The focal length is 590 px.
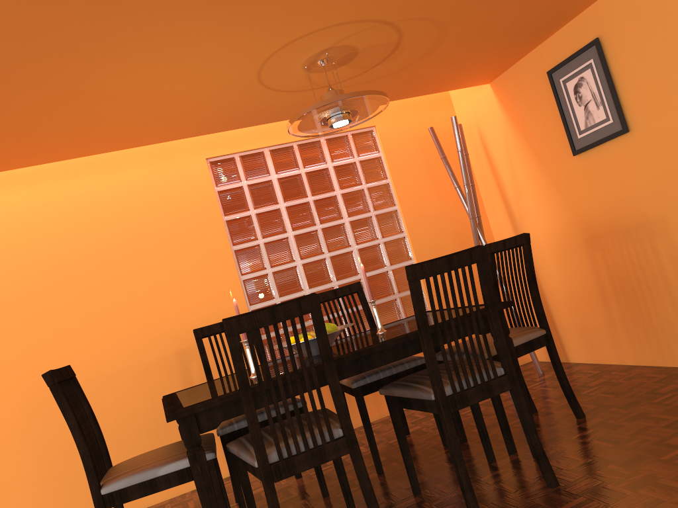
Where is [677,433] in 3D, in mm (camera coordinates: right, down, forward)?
(1148, 609, 1990)

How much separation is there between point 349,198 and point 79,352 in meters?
1.72

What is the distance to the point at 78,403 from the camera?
205cm

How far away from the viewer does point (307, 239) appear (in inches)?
136

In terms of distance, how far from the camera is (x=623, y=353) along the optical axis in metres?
3.04

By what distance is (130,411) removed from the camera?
3021mm

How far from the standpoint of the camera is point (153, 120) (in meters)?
2.54

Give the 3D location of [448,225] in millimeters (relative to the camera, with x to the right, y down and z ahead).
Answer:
(699, -179, 3745)

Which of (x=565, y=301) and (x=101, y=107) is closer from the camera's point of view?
(x=101, y=107)

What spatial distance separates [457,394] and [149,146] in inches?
88.8

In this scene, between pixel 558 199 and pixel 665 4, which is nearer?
pixel 665 4

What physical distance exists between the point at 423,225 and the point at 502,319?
1.60m

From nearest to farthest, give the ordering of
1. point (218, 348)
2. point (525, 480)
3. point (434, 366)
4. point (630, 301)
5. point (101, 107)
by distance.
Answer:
point (434, 366) < point (525, 480) < point (101, 107) < point (218, 348) < point (630, 301)

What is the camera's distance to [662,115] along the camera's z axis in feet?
8.17

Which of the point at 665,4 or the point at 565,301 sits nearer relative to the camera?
the point at 665,4

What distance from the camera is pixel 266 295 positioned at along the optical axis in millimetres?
3339

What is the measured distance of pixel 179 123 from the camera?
2661 mm

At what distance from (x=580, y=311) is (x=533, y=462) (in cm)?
138

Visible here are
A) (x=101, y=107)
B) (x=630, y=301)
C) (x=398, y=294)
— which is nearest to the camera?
(x=101, y=107)

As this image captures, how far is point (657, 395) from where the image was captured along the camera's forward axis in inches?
95.5

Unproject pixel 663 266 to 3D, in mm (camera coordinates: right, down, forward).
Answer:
(1478, 59, 2678)

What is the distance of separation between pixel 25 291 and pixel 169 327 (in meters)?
0.72

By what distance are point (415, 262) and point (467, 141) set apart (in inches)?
34.9
